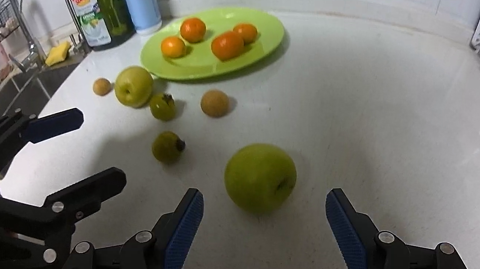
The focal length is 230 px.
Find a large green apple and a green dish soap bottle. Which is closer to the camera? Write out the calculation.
Large green apple: pixel (260, 173), depth ≈ 13.8 cm
Green dish soap bottle: pixel (104, 29), depth ≈ 33.4 cm
Depths: 13.8 < 33.4
Closer to the camera: large green apple
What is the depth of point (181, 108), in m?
0.243
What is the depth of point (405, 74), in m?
0.274
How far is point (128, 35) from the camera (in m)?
0.383
